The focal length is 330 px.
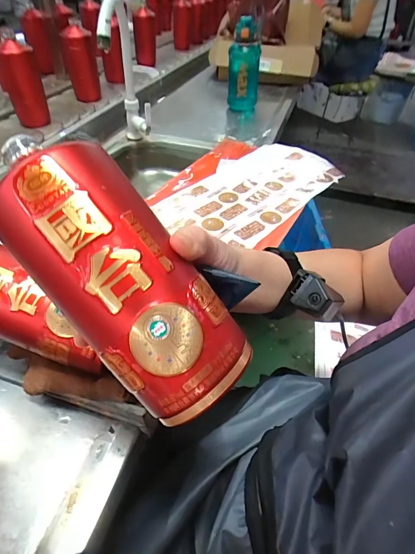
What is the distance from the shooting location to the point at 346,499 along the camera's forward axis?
205 millimetres

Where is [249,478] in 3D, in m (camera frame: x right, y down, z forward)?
(0.040, 0.189, 0.311)

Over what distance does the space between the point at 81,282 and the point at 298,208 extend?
0.532 meters

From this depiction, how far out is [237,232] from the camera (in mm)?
574

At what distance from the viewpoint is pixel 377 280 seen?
0.370 metres

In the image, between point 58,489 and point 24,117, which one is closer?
point 58,489

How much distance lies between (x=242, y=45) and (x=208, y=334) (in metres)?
1.084

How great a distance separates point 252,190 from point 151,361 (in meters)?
0.554

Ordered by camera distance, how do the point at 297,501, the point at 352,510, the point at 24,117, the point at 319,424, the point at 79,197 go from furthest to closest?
the point at 24,117
the point at 319,424
the point at 297,501
the point at 352,510
the point at 79,197

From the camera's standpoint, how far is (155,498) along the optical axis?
36.3cm

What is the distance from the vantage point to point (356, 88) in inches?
91.14

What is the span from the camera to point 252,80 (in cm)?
103.9

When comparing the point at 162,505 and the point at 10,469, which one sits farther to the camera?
the point at 162,505

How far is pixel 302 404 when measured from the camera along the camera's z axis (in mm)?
388

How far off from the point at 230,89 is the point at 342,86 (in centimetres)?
166.8

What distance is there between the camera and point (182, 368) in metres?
0.179

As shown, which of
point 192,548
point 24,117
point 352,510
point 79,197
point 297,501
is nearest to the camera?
point 79,197

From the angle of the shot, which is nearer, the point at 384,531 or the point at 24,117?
the point at 384,531

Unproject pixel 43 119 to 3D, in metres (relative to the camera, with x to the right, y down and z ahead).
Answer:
(-0.424, -0.406, 0.854)

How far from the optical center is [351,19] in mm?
2080

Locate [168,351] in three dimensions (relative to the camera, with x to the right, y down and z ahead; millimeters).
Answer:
(-21, 40, 178)

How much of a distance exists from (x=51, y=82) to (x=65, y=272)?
123.3cm

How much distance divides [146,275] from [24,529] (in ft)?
0.875
